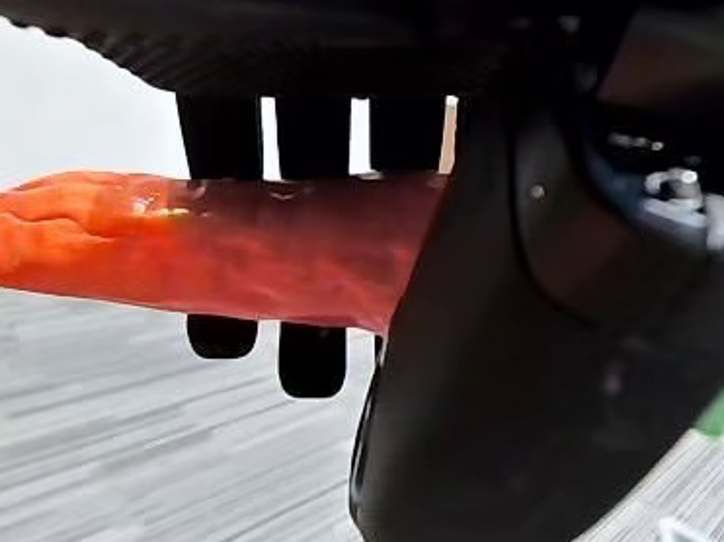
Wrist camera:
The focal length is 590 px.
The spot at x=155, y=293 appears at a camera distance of 0.12 meters.
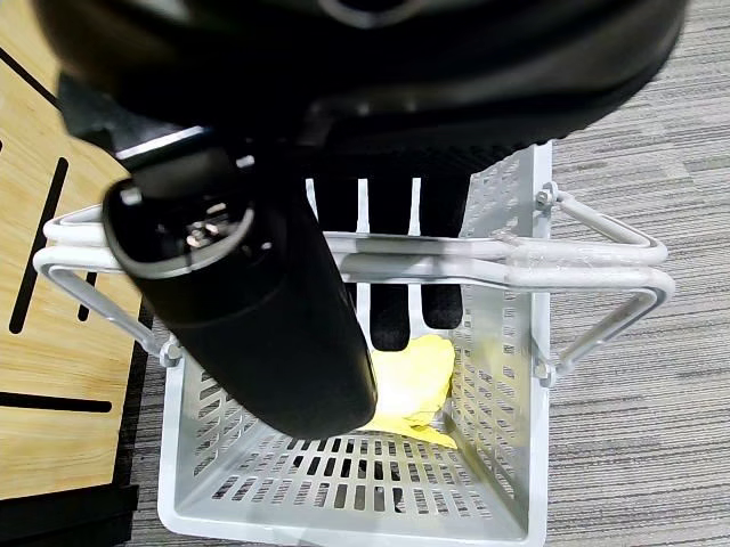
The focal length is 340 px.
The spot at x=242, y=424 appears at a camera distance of 0.33 meters.
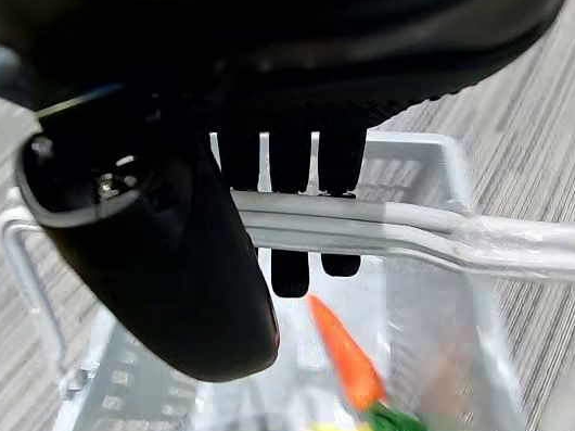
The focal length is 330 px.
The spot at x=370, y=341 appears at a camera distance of 0.36 meters.
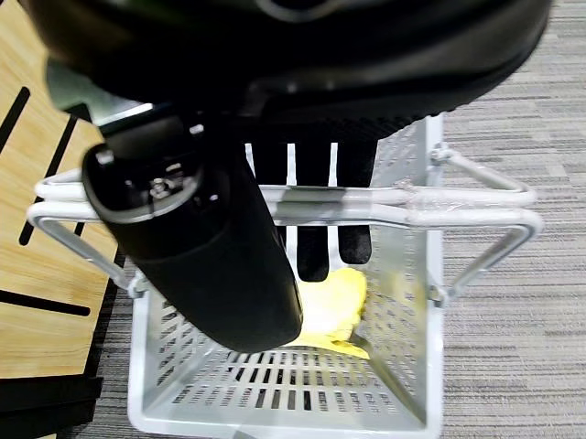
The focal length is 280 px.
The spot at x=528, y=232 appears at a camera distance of 0.13 meters.
